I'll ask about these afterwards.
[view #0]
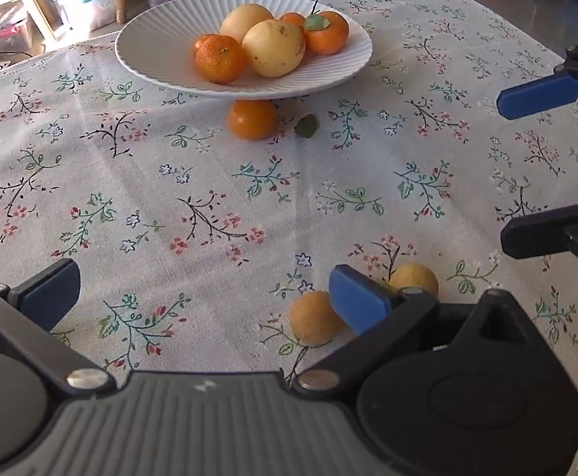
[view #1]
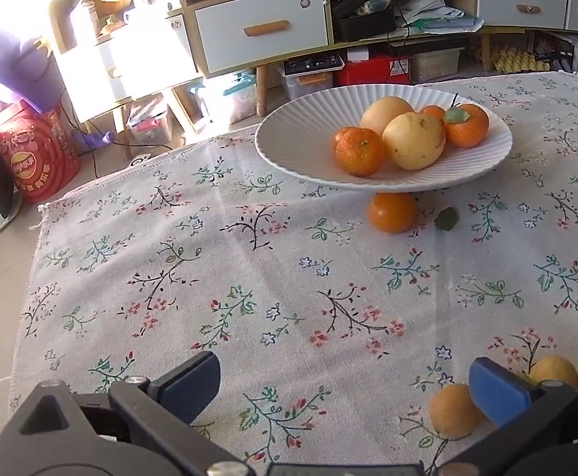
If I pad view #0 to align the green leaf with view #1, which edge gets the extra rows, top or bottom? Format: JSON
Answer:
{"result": "top"}
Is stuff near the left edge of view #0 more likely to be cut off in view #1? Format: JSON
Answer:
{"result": "no"}
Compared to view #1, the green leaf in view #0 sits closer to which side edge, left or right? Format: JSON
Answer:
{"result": "left"}
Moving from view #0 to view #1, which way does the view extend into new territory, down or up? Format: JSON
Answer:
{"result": "up"}
